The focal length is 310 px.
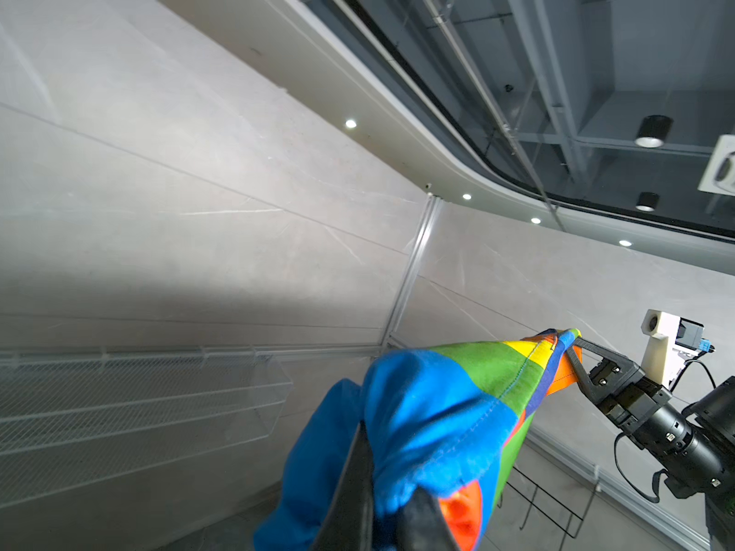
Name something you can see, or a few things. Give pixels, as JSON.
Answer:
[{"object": "wire shelf", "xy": [111, 405]}, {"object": "fabric", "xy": [446, 405]}]

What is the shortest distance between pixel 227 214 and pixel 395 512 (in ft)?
2.02

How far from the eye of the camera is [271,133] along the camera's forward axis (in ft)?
1.96

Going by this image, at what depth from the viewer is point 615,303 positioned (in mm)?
684

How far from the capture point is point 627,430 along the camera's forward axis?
1.181ft

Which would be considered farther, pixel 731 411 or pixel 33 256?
pixel 33 256

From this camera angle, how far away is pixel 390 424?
86mm

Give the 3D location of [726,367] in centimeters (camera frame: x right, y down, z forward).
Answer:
(69.5, 16.7, 56.3)

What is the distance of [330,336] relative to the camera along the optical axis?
90.7cm

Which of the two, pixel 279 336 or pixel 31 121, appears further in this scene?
pixel 279 336

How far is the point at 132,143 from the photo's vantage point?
1.554ft

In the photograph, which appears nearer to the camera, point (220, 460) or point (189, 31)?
point (189, 31)

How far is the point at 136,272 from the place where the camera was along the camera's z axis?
0.54m

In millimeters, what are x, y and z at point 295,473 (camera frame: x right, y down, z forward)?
(-23, 61, 105)

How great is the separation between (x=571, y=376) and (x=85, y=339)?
73.2 centimetres

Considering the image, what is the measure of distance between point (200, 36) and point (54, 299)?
426 millimetres

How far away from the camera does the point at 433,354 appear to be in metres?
0.11

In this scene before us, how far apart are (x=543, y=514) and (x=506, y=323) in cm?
41.7
